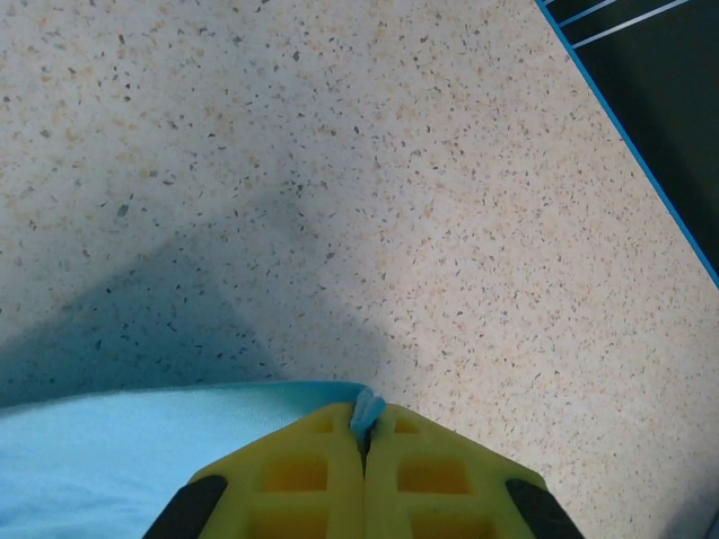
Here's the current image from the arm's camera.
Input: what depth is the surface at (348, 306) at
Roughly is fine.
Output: 9 inches.
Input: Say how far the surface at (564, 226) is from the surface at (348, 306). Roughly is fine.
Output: 7 inches.
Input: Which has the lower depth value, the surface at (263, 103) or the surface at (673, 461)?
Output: The surface at (263, 103).
